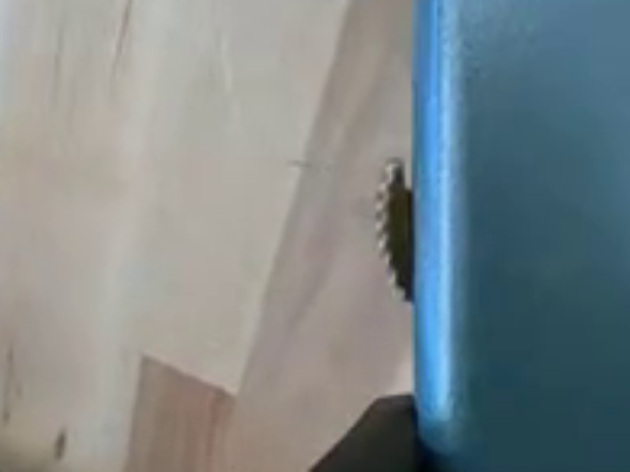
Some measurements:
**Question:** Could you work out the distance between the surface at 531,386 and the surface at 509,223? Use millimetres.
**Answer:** 13

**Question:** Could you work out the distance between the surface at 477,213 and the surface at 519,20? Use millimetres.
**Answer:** 16

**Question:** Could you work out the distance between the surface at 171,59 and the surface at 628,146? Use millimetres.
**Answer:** 215

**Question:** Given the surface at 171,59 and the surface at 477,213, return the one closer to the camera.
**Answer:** surface at 477,213

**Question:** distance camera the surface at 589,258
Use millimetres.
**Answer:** 82

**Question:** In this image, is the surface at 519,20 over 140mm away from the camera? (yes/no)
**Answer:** No.

